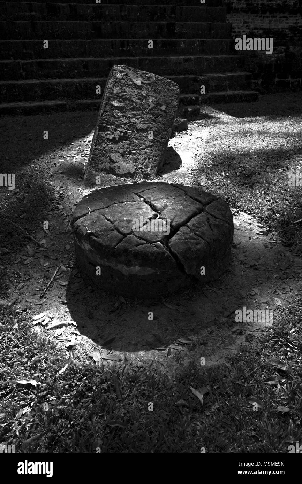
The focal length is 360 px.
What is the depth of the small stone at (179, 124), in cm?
639.6
